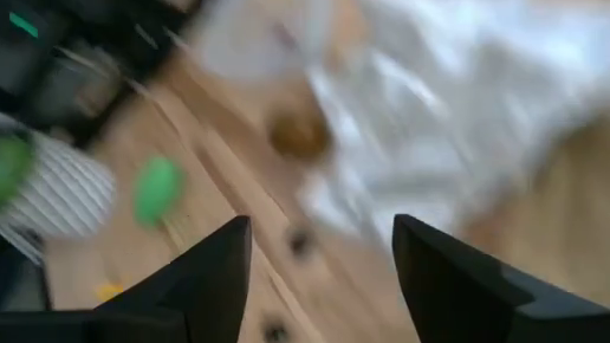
how about the spot at pixel (601, 219), is it farther than 10 cm from the camera
(Y/N) Y.
From the camera's point of view, how much farther is the spot at pixel (91, 97) than the spot at pixel (477, 141)? Measure in centimetres. No need to be exact. 48
How far away does the spot at pixel (229, 245) sit from the point where this was shot? Measure in centimetres. No need to be exact. 8
Compared with the spot at pixel (434, 133), is the spot at pixel (98, 14) closer to the camera? (Y/N) N.
Estimate the distance between the camera and the spot at pixel (338, 95). Measure in centimetres. No need to be exact. 39
How much is the distance from the spot at pixel (338, 95) to the spot at pixel (477, 141)? Measure in centimetres. No need to be exact. 15
